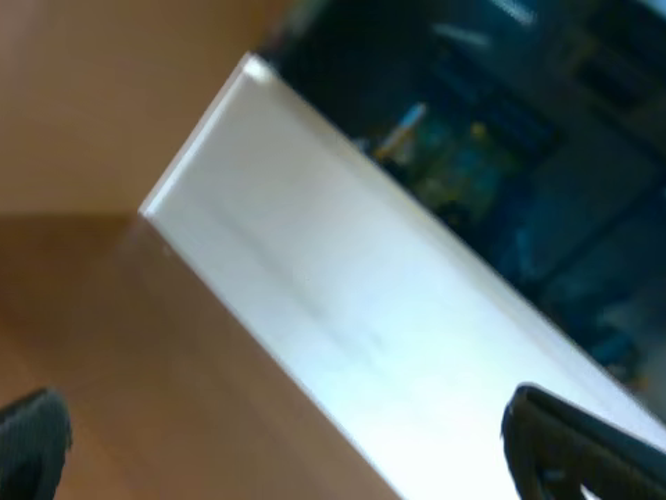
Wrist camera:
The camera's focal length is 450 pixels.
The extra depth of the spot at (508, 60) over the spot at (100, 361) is 26 centimetres.
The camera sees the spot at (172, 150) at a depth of 83 centimetres.
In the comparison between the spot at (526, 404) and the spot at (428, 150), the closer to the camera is the spot at (526, 404).
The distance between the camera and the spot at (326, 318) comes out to 81 centimetres.
